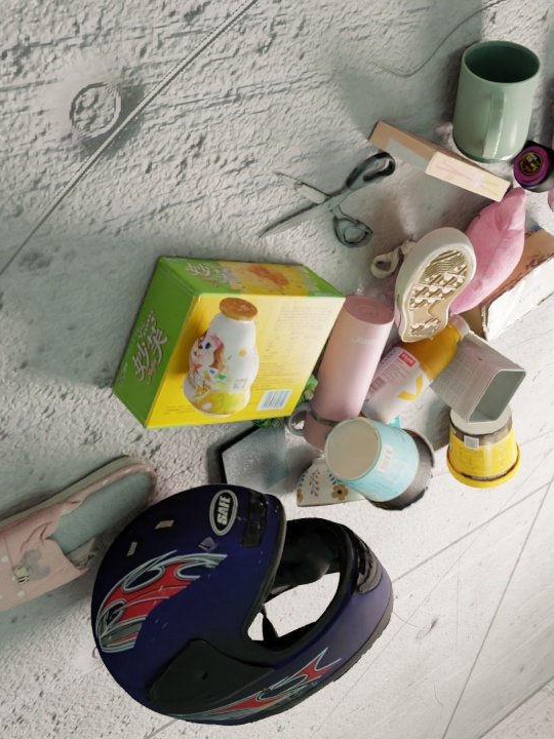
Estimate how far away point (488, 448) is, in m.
1.414
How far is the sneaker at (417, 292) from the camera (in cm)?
110.4
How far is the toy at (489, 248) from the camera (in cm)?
115.7
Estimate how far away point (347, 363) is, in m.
1.107
